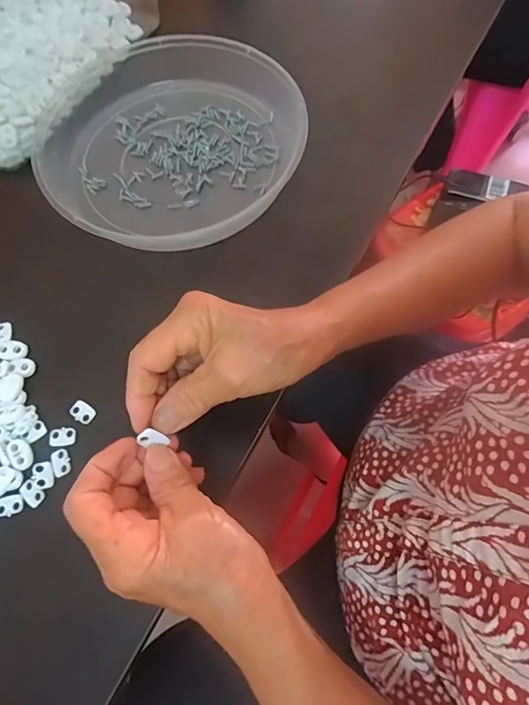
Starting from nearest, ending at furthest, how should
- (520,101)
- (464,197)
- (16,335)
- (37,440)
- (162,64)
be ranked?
(37,440), (16,335), (162,64), (464,197), (520,101)

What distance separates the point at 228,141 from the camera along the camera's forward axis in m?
0.41

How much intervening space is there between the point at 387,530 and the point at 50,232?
1.179ft

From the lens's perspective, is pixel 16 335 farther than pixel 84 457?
Yes

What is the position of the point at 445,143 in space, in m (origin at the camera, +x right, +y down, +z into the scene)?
(0.445, -0.513, 1.039)

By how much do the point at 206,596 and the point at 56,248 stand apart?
283 millimetres

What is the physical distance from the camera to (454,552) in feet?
0.80

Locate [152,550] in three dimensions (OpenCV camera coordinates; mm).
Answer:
(-52, 92, 197)

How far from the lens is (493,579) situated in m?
0.21

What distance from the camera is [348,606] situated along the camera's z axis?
353 millimetres

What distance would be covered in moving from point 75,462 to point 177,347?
0.14 meters

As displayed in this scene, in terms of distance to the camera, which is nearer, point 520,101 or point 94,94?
point 94,94

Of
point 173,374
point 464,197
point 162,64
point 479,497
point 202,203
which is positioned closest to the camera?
point 479,497

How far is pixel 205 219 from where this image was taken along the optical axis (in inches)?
14.78

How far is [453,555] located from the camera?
0.24 metres

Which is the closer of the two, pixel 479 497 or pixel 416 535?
pixel 479 497

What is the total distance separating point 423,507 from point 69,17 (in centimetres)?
59.9

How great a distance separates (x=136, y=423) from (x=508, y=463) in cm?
20.3

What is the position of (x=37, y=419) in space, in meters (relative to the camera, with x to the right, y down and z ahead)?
(-0.168, 0.049, 0.312)

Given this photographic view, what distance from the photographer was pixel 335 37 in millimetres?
532

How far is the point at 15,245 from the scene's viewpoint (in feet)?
1.20

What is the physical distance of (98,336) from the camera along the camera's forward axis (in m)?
0.33

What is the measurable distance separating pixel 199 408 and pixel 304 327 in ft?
0.25
